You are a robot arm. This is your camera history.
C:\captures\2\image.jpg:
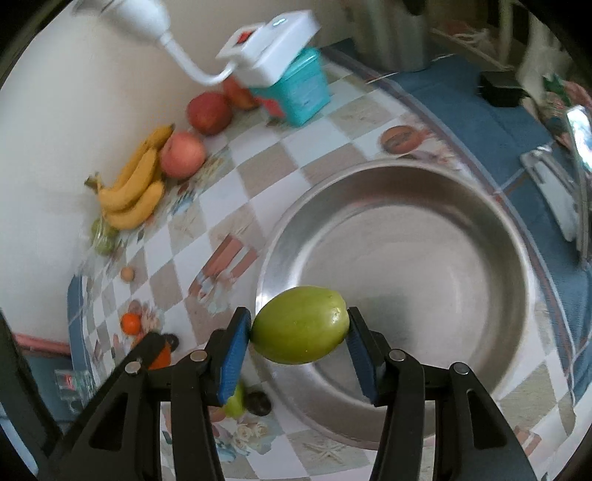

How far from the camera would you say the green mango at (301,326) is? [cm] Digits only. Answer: 9.6
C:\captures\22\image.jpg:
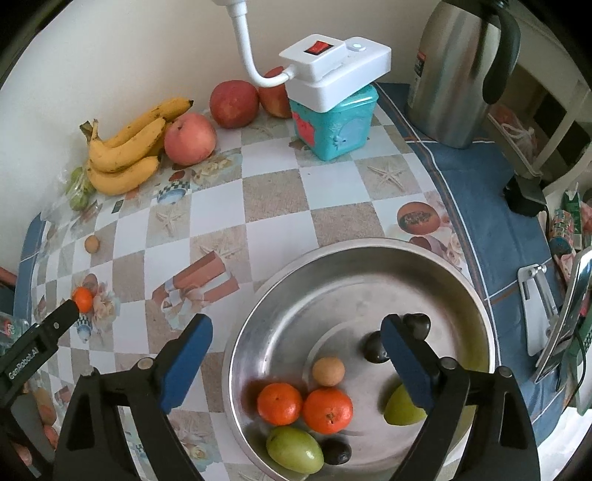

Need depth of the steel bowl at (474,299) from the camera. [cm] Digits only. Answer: 14.9
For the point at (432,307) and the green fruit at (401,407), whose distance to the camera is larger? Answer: point at (432,307)
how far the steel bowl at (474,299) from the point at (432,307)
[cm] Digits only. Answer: 4.2
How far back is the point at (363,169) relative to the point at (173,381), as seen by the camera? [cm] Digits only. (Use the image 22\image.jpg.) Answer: 17.6
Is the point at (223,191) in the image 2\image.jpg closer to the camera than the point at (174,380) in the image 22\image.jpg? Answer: no
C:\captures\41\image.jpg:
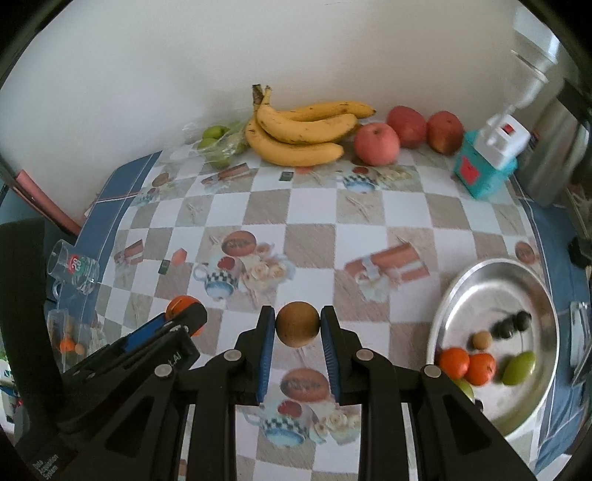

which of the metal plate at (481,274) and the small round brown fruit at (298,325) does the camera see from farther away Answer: metal plate
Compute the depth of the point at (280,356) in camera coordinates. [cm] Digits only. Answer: 23.6
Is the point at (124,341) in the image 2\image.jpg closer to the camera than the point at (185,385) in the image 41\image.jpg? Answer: no
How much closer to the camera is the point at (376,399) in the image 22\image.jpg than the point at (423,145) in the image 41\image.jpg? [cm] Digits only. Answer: 17.5
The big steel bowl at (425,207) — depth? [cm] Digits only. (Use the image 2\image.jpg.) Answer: 17.7
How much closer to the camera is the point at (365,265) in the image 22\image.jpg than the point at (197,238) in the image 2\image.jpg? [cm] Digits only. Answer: 8.0
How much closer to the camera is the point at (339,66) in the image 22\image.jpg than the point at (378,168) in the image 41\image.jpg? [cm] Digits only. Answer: 18.9
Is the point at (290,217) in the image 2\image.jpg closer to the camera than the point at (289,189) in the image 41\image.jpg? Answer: yes
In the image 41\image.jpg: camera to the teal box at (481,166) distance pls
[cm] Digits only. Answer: 22.6
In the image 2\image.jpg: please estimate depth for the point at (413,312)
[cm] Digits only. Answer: 16.5
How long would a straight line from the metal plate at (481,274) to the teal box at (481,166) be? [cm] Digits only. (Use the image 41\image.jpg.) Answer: 15.7
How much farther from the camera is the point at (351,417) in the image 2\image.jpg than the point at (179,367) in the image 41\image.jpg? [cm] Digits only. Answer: 5.3
